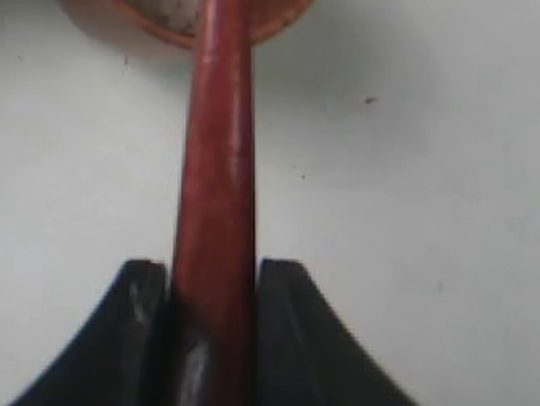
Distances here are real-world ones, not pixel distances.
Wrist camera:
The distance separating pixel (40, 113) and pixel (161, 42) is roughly 8.3 cm.
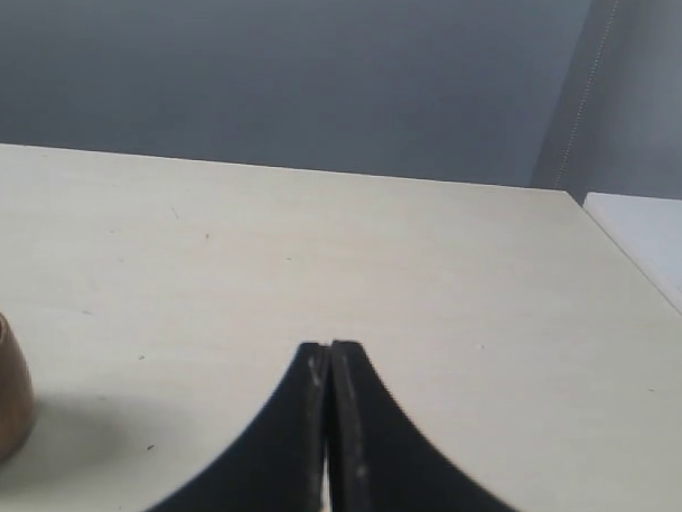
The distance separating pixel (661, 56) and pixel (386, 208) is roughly 58.9 cm.
